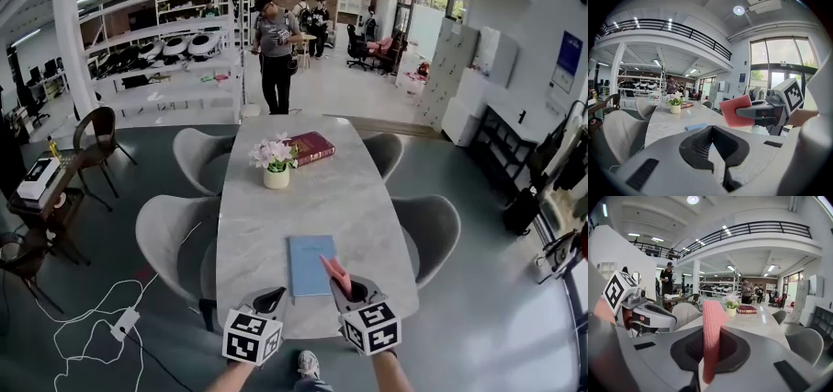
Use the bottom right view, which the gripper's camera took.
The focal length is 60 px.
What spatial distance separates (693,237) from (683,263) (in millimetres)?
1853

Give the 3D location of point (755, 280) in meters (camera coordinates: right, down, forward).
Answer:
(3.873, -1.199, 4.711)

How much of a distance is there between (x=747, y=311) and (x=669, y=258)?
239.05 inches

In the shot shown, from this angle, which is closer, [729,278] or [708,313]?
[708,313]

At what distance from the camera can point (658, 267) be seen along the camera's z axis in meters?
3.87

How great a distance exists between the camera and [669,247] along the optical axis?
12.953ft

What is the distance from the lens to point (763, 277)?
167.57 inches

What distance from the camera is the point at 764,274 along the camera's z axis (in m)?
4.12

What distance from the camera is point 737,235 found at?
2009 mm

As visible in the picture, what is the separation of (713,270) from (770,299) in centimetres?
504.4

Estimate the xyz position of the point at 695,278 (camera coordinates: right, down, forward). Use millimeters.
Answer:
(-834, -842, 3434)

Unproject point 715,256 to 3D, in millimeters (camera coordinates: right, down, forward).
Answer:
(221, -1787, 2750)

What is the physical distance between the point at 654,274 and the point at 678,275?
2688 millimetres

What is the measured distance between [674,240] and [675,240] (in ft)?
0.22

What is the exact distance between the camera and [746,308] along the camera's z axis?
0.69 m

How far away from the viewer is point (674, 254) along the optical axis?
14.178 feet

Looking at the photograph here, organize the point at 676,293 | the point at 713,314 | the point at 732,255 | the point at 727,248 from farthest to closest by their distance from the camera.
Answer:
the point at 732,255
the point at 727,248
the point at 676,293
the point at 713,314

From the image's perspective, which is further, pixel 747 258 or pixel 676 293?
pixel 747 258

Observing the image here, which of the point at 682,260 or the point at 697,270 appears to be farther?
the point at 682,260

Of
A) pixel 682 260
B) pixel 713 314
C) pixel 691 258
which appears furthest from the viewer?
pixel 682 260

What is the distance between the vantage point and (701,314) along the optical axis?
2.616ft

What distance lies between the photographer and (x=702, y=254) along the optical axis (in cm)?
295.6

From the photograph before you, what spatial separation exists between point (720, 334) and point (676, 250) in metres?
6.11
